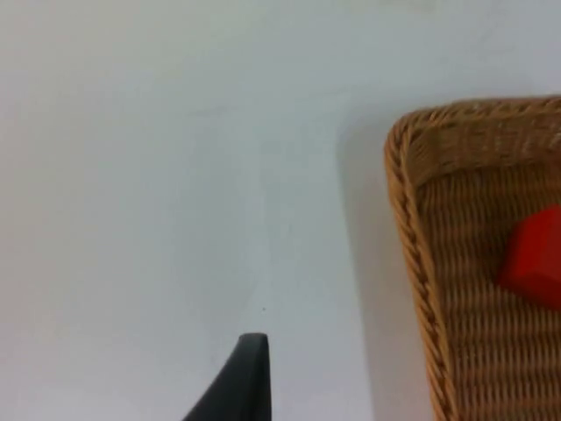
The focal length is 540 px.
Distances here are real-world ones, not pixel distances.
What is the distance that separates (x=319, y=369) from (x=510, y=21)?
353 millimetres

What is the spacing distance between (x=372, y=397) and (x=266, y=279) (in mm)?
109

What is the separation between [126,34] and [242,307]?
23.6 centimetres

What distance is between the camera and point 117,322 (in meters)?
0.37

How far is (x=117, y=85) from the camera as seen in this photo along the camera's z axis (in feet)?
1.37

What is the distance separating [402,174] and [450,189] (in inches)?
2.81

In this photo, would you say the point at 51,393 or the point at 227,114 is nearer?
the point at 51,393

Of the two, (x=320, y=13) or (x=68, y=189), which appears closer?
(x=68, y=189)

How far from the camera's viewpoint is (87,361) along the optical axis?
1.170ft

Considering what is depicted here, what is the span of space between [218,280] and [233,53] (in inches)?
7.37

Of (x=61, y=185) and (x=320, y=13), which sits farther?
(x=320, y=13)

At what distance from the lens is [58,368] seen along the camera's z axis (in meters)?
0.35

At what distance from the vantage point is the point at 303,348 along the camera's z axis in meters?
0.38

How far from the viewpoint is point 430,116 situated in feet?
1.24

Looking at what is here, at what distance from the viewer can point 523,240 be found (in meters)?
0.38

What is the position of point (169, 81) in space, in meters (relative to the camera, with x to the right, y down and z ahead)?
(-0.090, -0.110, 0.425)

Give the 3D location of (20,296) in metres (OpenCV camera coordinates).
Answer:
(-0.176, 0.051, 0.363)

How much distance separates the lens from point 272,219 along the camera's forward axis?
40.2 centimetres

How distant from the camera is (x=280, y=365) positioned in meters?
0.37

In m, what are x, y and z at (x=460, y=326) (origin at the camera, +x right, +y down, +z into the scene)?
(0.126, 0.076, 0.385)

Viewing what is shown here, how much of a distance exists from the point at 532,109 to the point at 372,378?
0.22 metres
